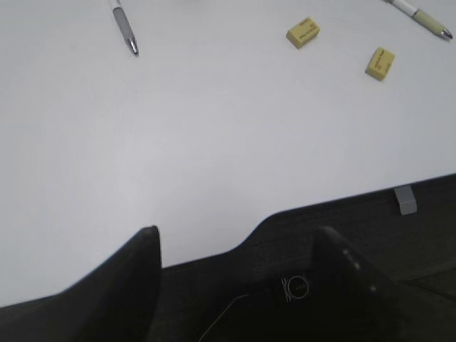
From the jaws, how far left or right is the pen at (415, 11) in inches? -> I'd say 8.6 in right.
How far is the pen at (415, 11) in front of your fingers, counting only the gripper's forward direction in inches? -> The pen at (415, 11) is 14.1 in ahead.
